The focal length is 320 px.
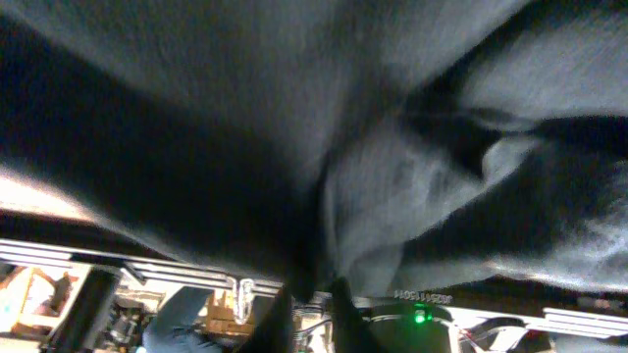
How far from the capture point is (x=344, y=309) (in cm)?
7.3

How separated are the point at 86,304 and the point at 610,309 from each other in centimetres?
40.6

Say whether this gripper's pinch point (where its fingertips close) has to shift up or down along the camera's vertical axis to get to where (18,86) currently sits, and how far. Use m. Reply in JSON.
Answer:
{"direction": "up", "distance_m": 0.065}

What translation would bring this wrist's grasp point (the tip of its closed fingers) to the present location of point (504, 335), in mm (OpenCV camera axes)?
(165, 102, 173)

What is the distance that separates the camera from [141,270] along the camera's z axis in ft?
0.84

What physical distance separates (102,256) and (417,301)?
241 millimetres

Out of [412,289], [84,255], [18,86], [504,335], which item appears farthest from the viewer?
[504,335]

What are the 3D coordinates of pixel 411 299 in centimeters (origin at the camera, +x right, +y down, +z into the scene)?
(7.5, 9.2, 23.6)

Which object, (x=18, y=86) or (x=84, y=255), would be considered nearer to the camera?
(x=18, y=86)

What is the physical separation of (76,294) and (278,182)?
217 mm

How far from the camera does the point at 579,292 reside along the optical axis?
251mm

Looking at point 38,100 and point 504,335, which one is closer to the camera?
point 38,100

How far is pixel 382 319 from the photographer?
24.3cm

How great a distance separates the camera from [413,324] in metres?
0.23

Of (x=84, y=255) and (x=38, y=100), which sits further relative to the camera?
(x=84, y=255)

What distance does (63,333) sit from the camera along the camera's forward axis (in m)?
0.23

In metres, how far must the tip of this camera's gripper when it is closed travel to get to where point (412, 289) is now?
0.12

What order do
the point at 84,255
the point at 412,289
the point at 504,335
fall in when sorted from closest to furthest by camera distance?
the point at 412,289 < the point at 84,255 < the point at 504,335

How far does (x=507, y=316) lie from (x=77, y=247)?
32.8cm

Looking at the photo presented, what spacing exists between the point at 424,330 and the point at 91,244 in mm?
255

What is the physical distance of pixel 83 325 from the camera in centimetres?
23.3

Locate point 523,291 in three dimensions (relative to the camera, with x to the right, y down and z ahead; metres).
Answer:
(0.166, 0.091, 0.247)

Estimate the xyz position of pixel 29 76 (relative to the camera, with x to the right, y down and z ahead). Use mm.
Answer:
(-96, -33, 107)

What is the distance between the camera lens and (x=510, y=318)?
23.7 centimetres

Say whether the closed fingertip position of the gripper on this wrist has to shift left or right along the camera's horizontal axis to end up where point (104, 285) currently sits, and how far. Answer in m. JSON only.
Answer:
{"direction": "left", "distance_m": 0.163}

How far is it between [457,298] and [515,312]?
45 mm

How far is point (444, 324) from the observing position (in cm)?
23.2
